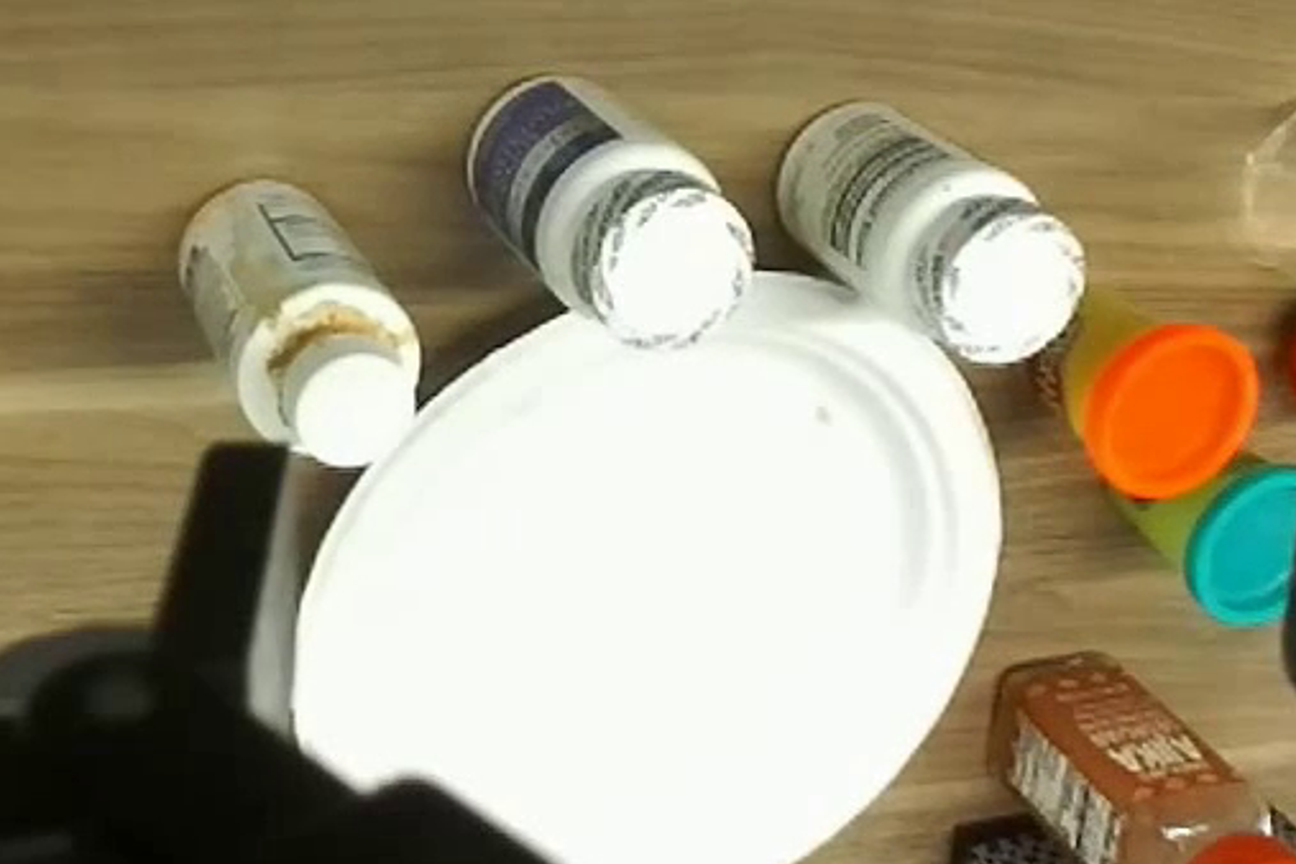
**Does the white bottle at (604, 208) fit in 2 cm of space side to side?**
no

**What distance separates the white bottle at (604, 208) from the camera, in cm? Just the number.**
42.2

